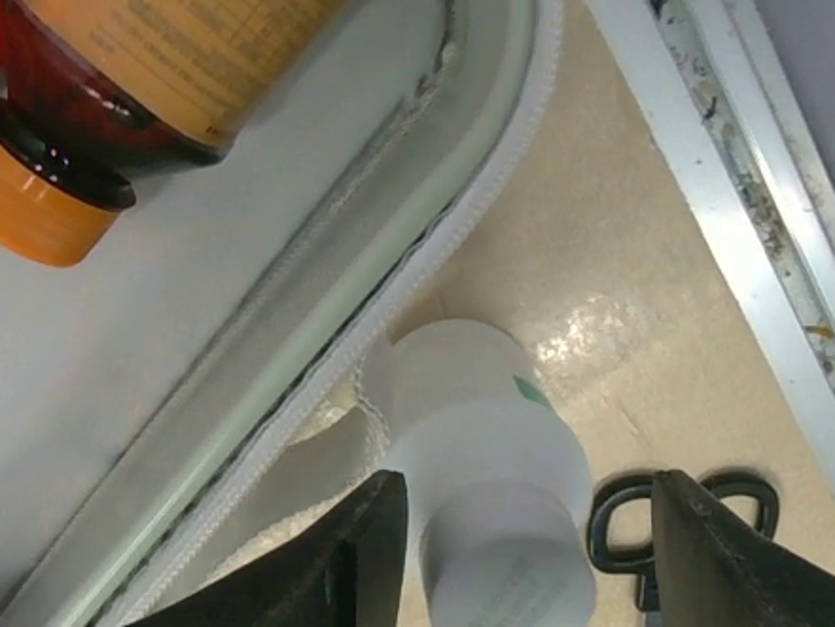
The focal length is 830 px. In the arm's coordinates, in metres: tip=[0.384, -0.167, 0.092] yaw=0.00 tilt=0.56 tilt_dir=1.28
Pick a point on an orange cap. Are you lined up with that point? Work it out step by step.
Orange cap: at (46, 224)
Where the gripper would land: (529, 483)
Error right in the image ≈ -0.085 m
Error up in the image ≈ 0.044 m
Image right, in the arm's axes = (cos(yaw), sin(yaw)) = (cos(0.00), sin(0.00)) = (1.000, 0.000)
Image up, in the arm's axes = (-sin(yaw), cos(yaw)) = (0.000, 1.000)
Move = error right · image right + error up · image up = -0.085 · (1.000, 0.000) + 0.044 · (0.000, 1.000) = (-0.085, 0.044) m
Goal = tip + move = (0.384, -0.167) + (-0.085, 0.044) = (0.299, -0.123) m
Length of the move = √((-0.085)² + 0.044²) = 0.096 m
Lined up (within 0.02 m)? 0.096 ≥ 0.02, so no
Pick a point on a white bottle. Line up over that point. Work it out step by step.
White bottle: at (485, 451)
Where the gripper would land: (529, 483)
Error right in the image ≈ -0.007 m
Error up in the image ≈ 0.004 m
Image right, in the arm's axes = (cos(yaw), sin(yaw)) = (cos(0.00), sin(0.00)) = (1.000, 0.000)
Image up, in the arm's axes = (-sin(yaw), cos(yaw)) = (0.000, 1.000)
Move = error right · image right + error up · image up = -0.007 · (1.000, 0.000) + 0.004 · (0.000, 1.000) = (-0.007, 0.004) m
Goal = tip + move = (0.384, -0.167) + (-0.007, 0.004) = (0.377, -0.163) m
Length of the move = √((-0.007)² + 0.004²) = 0.008 m
Lined up already (within 0.02 m)? 0.008 < 0.02, so yes
